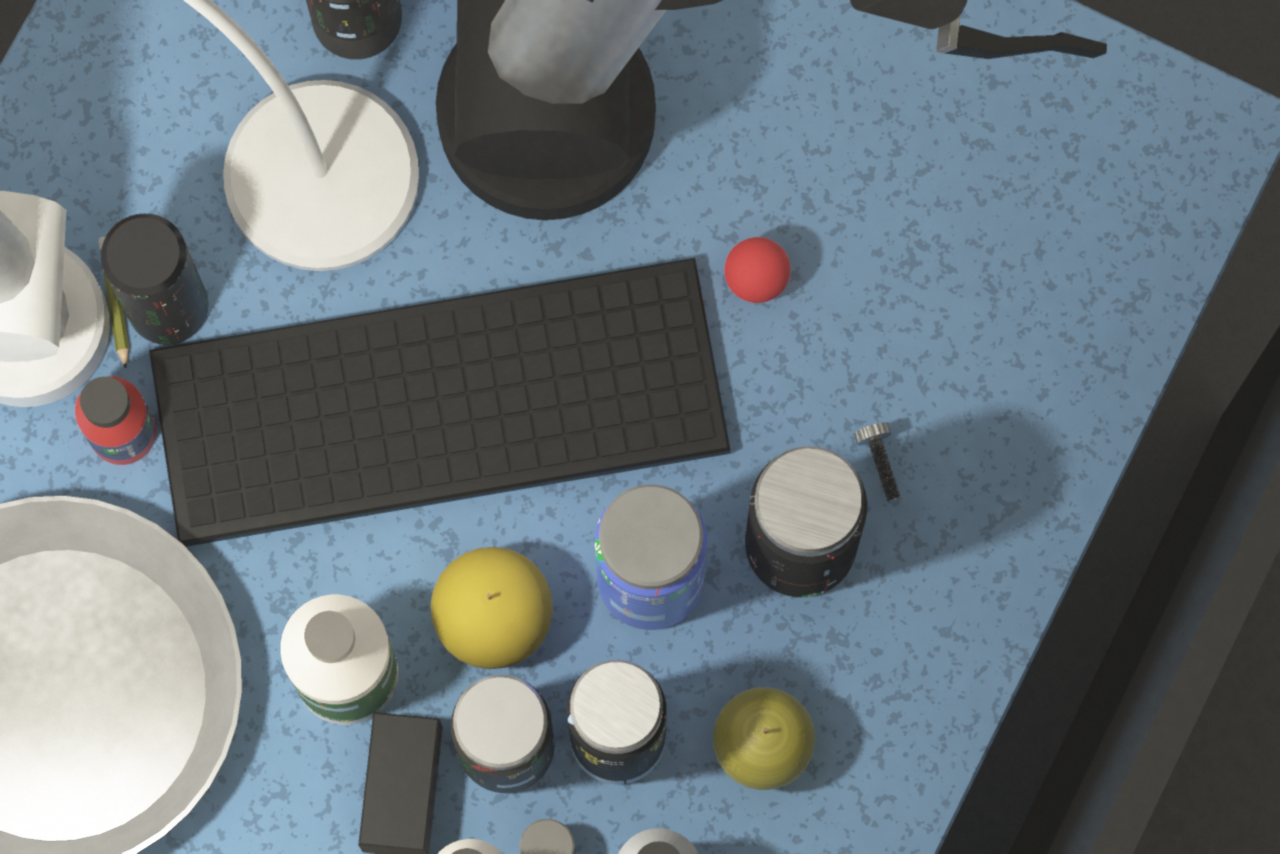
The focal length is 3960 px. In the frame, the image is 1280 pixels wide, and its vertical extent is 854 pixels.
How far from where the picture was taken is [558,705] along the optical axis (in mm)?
2513

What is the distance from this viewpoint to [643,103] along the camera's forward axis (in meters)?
2.56

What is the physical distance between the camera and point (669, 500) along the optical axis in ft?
7.84

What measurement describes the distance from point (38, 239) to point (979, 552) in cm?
62.8

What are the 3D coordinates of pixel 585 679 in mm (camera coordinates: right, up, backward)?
(-33, -151, -2373)

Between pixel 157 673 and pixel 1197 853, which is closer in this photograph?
pixel 157 673

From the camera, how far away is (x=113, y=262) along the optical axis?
96.01 inches

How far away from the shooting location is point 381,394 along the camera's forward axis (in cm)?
254.0

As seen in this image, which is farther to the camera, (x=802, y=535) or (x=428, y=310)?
(x=428, y=310)

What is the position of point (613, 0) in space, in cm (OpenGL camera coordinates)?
(-1.5, 24.2, -224.3)

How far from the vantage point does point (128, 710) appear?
2509mm

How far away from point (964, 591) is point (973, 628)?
25 mm

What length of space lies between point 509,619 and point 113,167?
1.359 feet

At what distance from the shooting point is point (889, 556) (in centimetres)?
253.4

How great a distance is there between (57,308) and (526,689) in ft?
1.22

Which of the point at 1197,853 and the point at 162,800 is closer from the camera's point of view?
the point at 162,800

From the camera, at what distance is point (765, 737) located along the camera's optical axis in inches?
96.42

